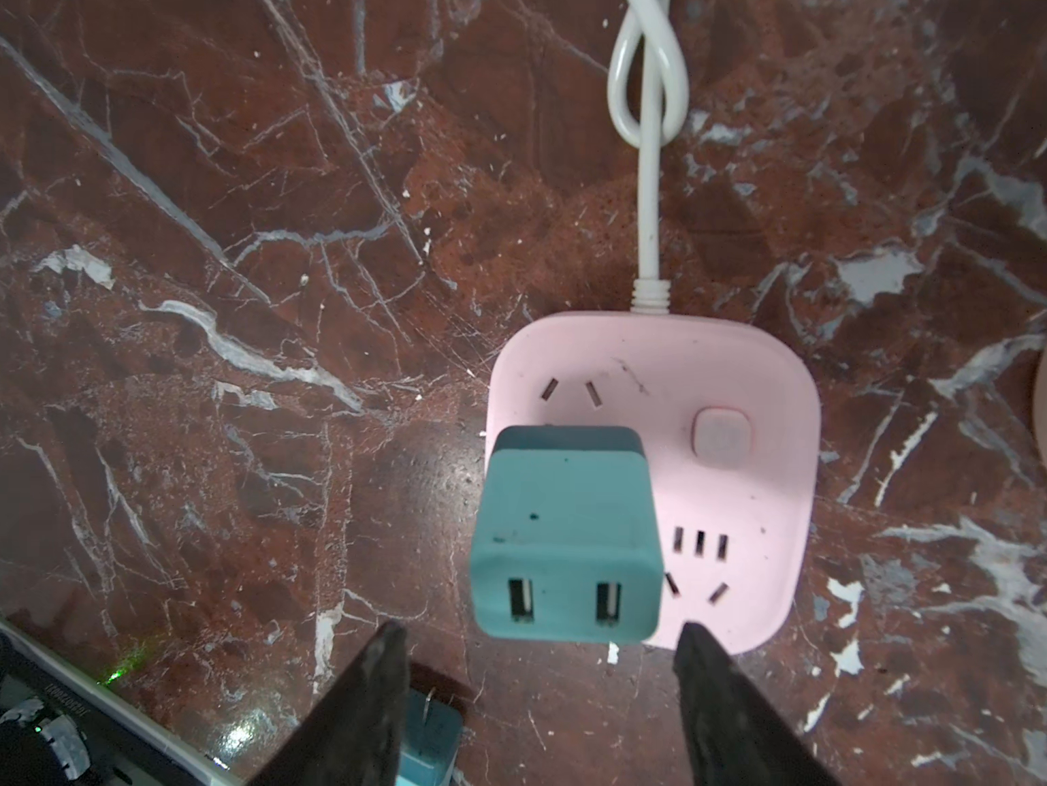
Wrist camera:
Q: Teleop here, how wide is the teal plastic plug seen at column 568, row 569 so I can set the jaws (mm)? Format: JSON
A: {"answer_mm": 38}
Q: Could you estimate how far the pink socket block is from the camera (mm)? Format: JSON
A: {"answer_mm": 132}
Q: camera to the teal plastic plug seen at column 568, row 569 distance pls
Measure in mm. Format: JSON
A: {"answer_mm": 92}
